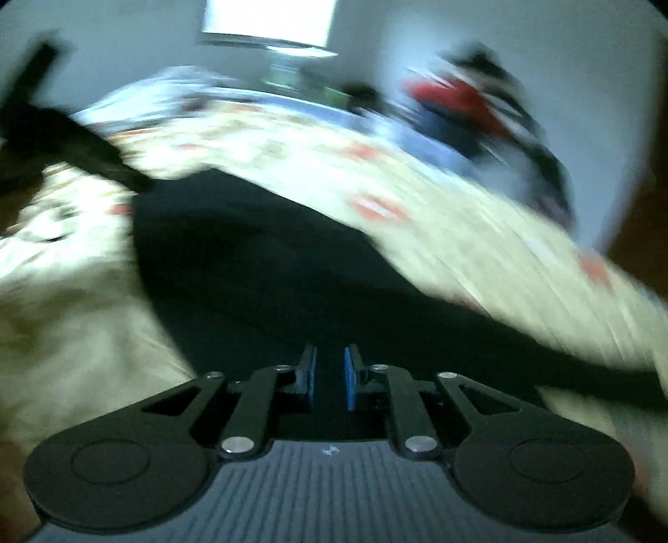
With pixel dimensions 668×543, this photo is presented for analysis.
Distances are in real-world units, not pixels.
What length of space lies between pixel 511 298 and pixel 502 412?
320mm

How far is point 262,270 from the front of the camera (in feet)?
0.914

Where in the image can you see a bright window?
(267, 21)

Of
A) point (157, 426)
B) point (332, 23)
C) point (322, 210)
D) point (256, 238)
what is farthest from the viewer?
point (332, 23)

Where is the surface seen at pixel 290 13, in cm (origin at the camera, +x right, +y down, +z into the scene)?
(-34.4, -243.6, 208.1)

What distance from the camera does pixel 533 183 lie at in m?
1.782

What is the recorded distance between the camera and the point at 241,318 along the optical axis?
0.235 metres

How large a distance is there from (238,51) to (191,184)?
2370mm

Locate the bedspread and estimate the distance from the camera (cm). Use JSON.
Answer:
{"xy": [479, 233], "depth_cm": 46.9}

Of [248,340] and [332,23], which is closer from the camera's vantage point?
[248,340]

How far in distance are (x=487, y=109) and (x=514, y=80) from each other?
21.04 inches

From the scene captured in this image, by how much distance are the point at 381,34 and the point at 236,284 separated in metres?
3.165

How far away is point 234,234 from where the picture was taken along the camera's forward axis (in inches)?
12.42

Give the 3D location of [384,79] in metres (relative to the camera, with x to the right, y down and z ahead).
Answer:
(0.531, -1.879, 2.470)

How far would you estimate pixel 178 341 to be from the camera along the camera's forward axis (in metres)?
0.207

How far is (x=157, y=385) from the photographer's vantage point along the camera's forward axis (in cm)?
17.5

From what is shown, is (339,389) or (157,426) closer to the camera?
(157,426)

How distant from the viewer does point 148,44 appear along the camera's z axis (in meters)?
1.488

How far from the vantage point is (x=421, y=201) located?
0.533m
